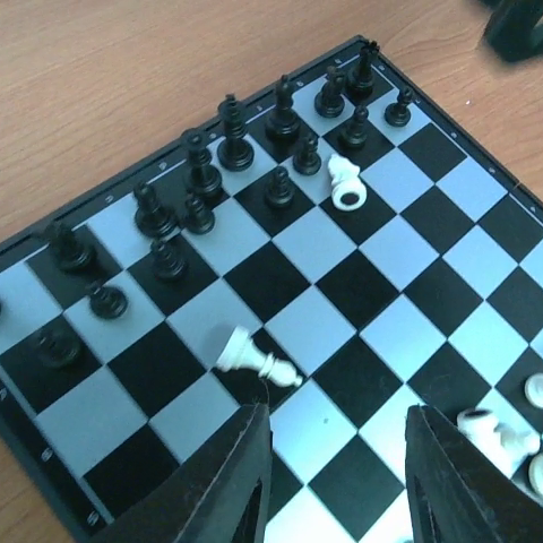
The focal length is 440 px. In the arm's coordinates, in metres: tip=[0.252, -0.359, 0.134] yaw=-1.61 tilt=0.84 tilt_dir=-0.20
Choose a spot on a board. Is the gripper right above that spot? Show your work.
Board: pixel (429, 294)
Going straight down, the gripper lands at: (296, 444)
Gap right in the picture ≈ 0.065 m
Gap up in the picture ≈ 0.072 m
Picture right, in the arm's axes = (cos(yaw), sin(yaw)) = (cos(-1.61), sin(-1.61)) = (-0.039, -0.999)
Picture up, in the arm's axes = (-sin(yaw), cos(yaw)) = (0.999, -0.039)
Move = gap right * picture right + gap up * picture up = 0.065 * (-0.039, -0.999) + 0.072 * (0.999, -0.039) = (0.069, -0.068) m
New position = tip + move = (0.252, -0.359) + (0.069, -0.068) = (0.321, -0.427) m
Length of the move = sqrt(0.069^2 + (-0.068)^2) = 0.097 m
Lined up (within 0.02 m)? 0.097 >= 0.02, so no
